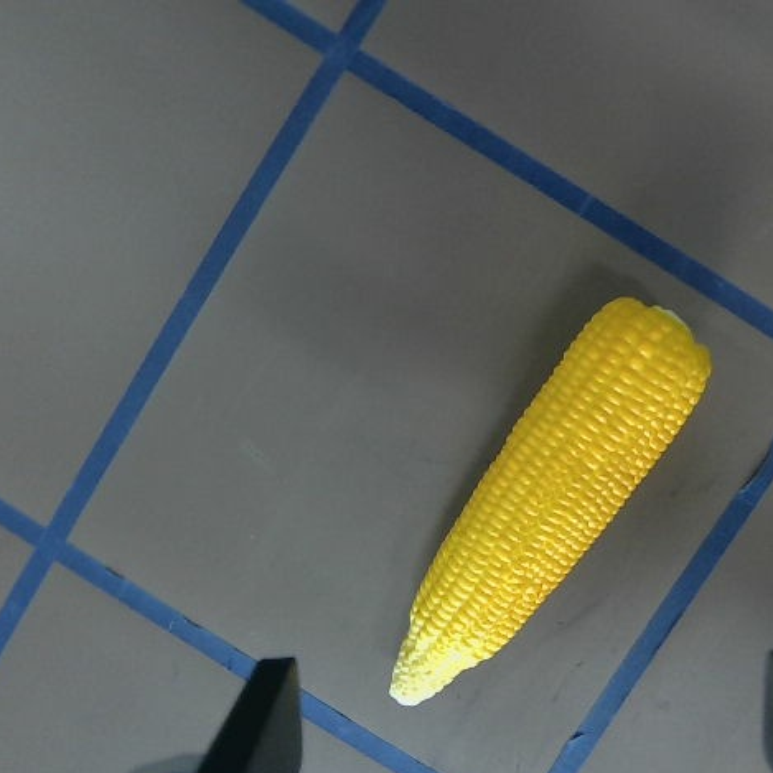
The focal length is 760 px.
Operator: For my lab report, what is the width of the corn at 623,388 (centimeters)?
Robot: approx. 4.6 centimeters
